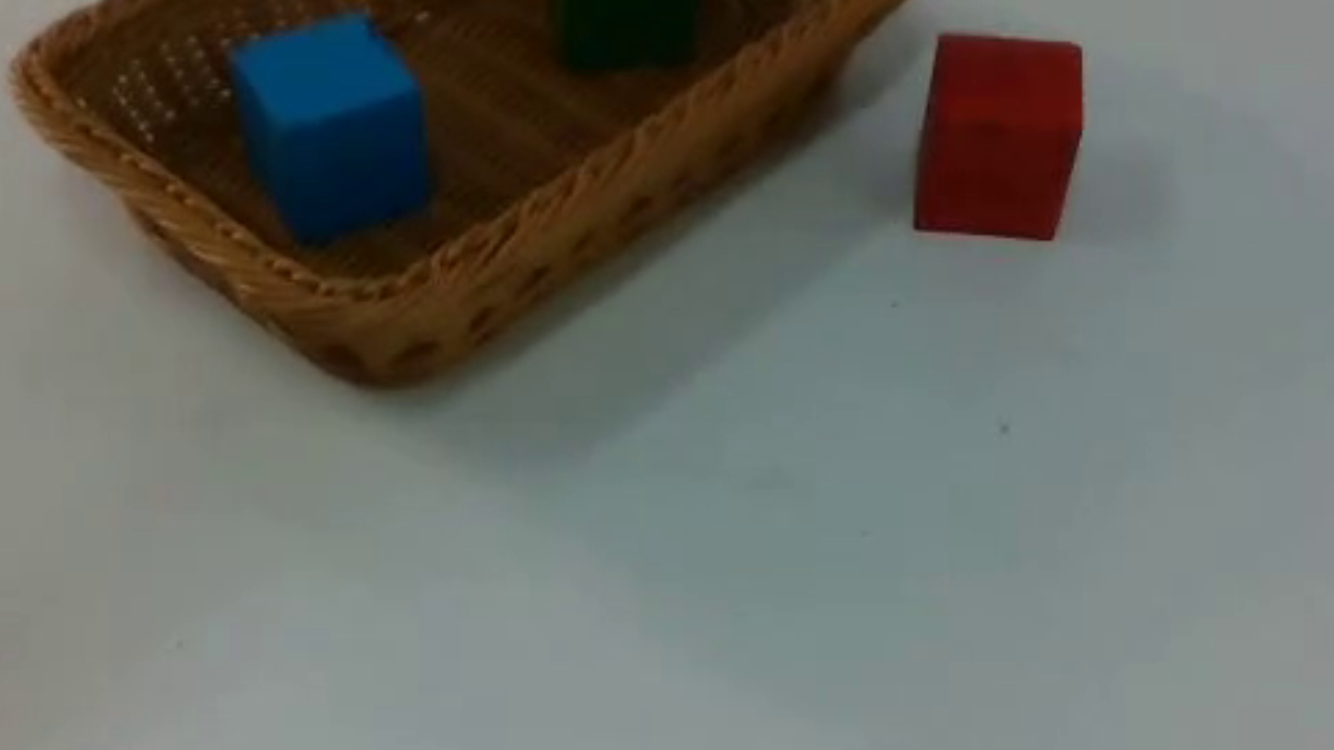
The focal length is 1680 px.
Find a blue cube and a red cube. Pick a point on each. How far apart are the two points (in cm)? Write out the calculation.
Blue cube: at (327, 92), depth ≈ 55.1 cm
Red cube: at (1003, 95), depth ≈ 56.2 cm
Gap in the image plane ≈ 22.2 cm
Depth gap = 56.2 - 55.1 = 1.1 cm
Straight-line distance = √(gap in the image plane² + depth gap²) = √(22.2² + 1.1²) = 22.2 cm
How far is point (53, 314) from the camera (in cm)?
57.5
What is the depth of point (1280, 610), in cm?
48.5
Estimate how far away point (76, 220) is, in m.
0.607
